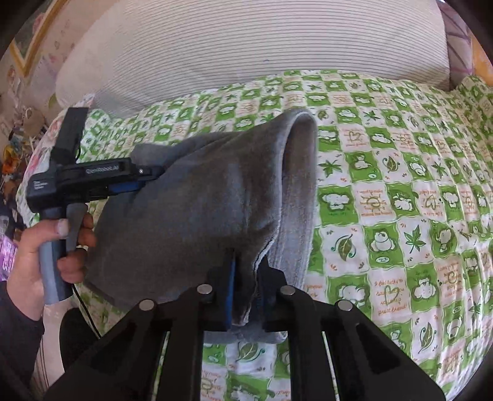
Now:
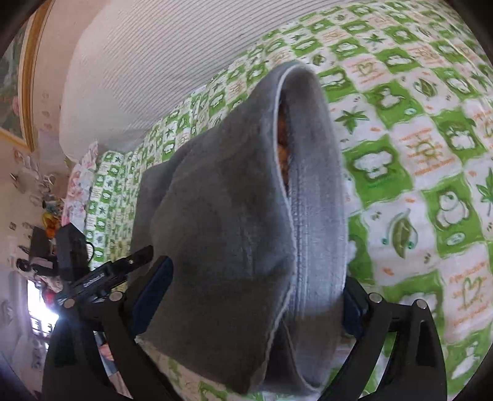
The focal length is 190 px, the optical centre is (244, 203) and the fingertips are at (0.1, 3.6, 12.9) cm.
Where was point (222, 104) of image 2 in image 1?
[231, 115]
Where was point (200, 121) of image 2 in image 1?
[203, 120]
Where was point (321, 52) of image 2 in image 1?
[327, 110]
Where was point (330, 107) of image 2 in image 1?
[318, 154]
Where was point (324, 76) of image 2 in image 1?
[322, 130]
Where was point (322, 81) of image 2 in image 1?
[319, 133]
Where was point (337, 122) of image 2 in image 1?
[319, 166]
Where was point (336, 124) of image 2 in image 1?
[318, 167]
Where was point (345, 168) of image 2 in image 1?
[316, 196]
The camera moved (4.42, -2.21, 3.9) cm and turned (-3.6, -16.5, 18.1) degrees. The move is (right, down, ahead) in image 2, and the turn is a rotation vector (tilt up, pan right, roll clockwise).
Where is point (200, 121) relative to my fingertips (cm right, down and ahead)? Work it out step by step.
Same point in image 1: (203, 120)
Lens distortion: small
Without the rotation = (203, 120) rotated by (3.6, 16.5, -18.1) degrees = (232, 117)
Disparity in x = 232 - 200 = 32 px
Pixels from centre = 232 - 244 = -12 px
Depth = (focal length × move right - pixels from centre × move ahead) / disparity = (190 × 4.42 - (-12) × 3.9) / 32 = (839.8 - (-46.8)) / 32 = 886.6 / 32 = 27.7 cm
Right of the camera ≈ -7.1 cm
Down from the camera ≈ -13.1 cm
From the fingertips = (right, down, depth) - fingertips = (-7.1, -13.1, 27.7) - (0.1, 3.6, 12.9) = (-7.2, -16.7, 14.8) cm
Is that point where the fingertips would close? no
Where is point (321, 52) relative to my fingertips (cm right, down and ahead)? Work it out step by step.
Same point in image 1: (327, 110)
Lens distortion: too large to triangulate
Estimated depth ≈ 14.7 cm
Right of the camera ≈ 8.6 cm
Down from the camera ≈ -16.7 cm
From the fingertips = (right, down, depth) - fingertips = (8.6, -16.7, 14.7) - (0.1, 3.6, 12.9) = (8.5, -20.3, 1.8) cm
Is that point where the fingertips would close? no
